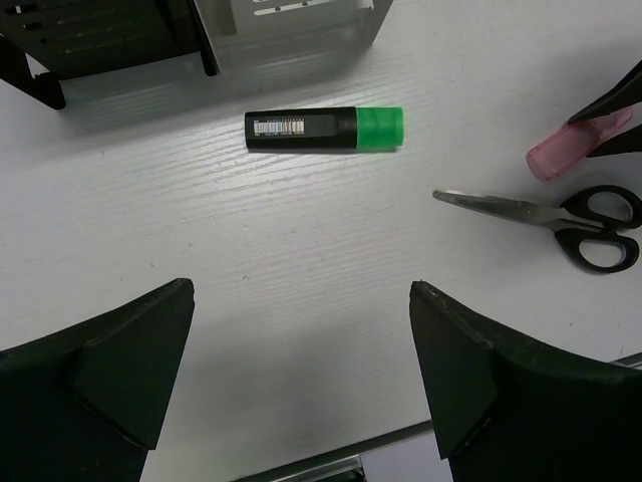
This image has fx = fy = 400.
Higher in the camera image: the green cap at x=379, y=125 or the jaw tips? The green cap at x=379, y=125
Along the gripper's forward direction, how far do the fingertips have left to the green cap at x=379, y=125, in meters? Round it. 0.14 m
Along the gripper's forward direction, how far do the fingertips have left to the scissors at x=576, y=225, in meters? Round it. 0.11 m
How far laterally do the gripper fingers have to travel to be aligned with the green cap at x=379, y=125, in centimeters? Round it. 5 cm right
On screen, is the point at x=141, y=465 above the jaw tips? No
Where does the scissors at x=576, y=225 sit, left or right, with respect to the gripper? Right
